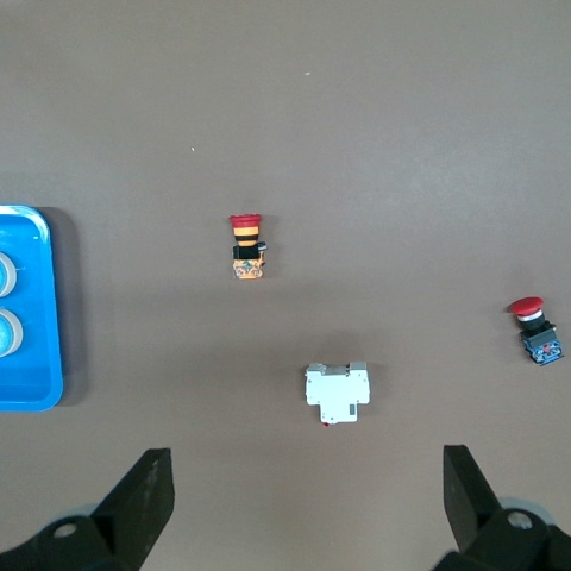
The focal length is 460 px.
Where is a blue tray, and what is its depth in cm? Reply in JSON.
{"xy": [19, 381], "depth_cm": 61.5}
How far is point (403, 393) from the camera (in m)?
0.59
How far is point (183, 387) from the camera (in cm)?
60.7
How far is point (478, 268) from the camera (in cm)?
56.9
